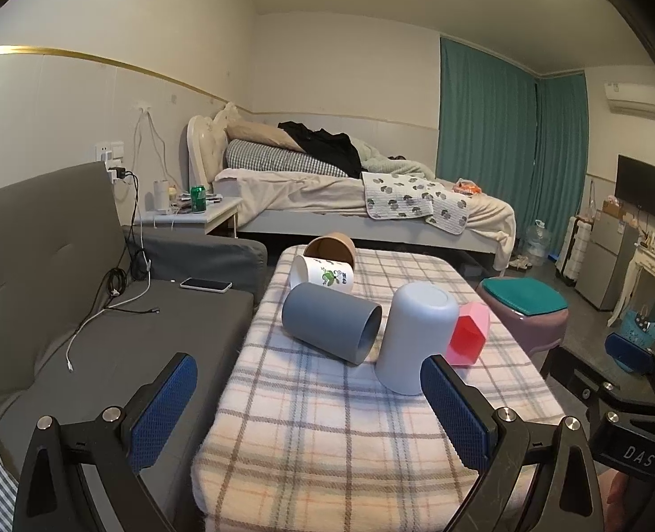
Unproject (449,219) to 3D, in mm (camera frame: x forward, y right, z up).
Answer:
(1535, 742, 283)

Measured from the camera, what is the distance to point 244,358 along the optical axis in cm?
28.5

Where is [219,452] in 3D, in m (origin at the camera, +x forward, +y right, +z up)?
(0.172, -0.086, -0.151)

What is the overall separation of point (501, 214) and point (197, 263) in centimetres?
174.8

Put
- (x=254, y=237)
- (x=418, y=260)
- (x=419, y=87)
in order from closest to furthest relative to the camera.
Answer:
(x=418, y=260)
(x=254, y=237)
(x=419, y=87)

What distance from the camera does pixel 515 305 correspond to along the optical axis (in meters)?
0.544

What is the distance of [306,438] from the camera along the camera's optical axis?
0.657ft

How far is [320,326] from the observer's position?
284 mm

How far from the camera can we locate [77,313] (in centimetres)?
51.2

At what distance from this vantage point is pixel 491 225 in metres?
1.548

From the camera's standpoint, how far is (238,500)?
0.445ft

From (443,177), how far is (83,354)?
3.431 meters

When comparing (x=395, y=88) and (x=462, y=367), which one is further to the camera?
(x=395, y=88)

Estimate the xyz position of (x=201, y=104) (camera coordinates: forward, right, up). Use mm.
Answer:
(1467, -813, 1094)

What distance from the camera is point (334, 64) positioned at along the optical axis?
247.4cm

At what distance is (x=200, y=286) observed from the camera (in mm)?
806

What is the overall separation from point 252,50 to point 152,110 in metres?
2.085

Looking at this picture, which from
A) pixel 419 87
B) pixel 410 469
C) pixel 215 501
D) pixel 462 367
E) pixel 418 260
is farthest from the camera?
pixel 419 87

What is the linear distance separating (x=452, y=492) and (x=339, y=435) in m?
0.114

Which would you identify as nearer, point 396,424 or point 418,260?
point 396,424

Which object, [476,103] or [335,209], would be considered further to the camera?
[476,103]

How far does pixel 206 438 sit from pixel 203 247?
0.727m

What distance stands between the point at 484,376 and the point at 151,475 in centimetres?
50.4
